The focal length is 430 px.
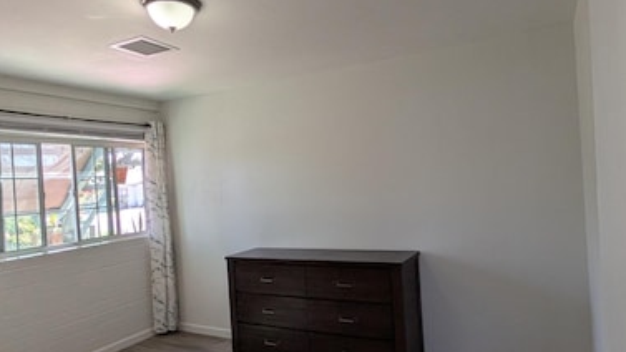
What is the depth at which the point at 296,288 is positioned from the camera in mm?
3175

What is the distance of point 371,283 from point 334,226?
713 millimetres

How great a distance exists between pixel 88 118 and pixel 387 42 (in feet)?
8.65

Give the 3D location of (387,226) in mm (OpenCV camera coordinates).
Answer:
(578, 387, 3222)

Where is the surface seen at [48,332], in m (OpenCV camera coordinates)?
(-2.01, 1.21, 3.42)

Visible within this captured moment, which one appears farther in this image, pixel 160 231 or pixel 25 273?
pixel 160 231

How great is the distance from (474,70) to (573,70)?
1.98ft

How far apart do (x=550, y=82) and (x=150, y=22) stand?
237 centimetres

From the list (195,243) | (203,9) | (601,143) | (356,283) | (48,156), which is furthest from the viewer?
(195,243)

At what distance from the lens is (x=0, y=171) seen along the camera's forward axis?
3339 millimetres

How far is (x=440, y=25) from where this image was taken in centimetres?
255

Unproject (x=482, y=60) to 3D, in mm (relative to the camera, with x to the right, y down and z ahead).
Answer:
(1155, -779, 2853)

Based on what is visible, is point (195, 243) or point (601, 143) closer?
point (601, 143)

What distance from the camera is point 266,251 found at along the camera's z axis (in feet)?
12.0

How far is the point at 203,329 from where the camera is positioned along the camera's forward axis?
421cm

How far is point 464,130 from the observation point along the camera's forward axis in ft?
9.60

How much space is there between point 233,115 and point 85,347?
2.31m

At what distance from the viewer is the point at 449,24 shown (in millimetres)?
2525

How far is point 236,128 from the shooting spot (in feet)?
13.0

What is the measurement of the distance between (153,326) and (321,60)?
9.76 feet

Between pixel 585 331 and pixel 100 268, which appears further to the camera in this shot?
pixel 100 268

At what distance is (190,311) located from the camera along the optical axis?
4.30 meters

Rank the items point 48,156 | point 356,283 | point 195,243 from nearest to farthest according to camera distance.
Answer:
point 356,283, point 48,156, point 195,243
